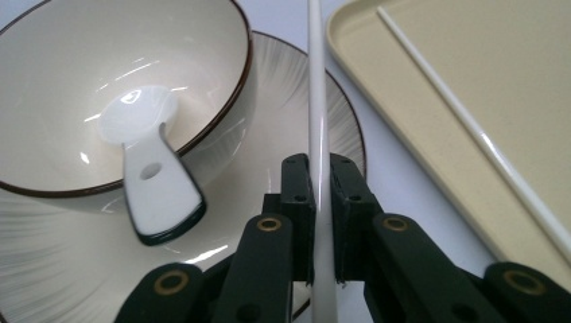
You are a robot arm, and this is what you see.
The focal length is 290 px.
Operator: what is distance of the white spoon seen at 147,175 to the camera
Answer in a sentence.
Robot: The camera sees the white spoon seen at 147,175 at a depth of 7.7 centimeters.
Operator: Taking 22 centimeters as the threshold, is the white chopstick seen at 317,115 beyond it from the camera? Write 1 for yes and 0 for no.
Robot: 0
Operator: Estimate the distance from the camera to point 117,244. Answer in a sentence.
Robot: Seen from the camera, point 117,244 lies at a depth of 14.9 centimeters.
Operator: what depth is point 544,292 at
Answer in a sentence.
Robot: The distance between the camera and point 544,292 comes out to 5.2 centimeters.
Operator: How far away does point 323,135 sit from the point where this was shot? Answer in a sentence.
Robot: The range from the camera to point 323,135 is 10.4 centimeters.
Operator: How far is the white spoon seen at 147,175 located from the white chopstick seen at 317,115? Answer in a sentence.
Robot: The distance of the white spoon seen at 147,175 from the white chopstick seen at 317,115 is about 6.2 centimeters.
